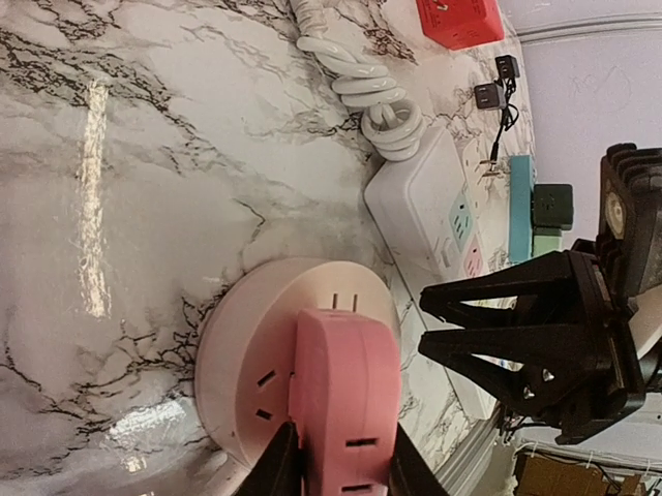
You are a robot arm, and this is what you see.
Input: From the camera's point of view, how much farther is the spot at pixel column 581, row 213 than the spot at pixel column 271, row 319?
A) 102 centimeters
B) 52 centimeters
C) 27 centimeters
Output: B
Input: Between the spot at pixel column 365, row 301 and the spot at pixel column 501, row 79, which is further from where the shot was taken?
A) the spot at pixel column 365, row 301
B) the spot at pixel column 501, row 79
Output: B
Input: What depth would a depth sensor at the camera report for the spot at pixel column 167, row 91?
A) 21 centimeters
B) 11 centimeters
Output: B
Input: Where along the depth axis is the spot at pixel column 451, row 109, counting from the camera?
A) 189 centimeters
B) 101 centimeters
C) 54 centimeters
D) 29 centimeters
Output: D
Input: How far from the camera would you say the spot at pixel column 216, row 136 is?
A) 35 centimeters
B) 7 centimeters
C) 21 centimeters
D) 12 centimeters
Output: D
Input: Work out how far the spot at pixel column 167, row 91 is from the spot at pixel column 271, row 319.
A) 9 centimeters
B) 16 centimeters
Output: A
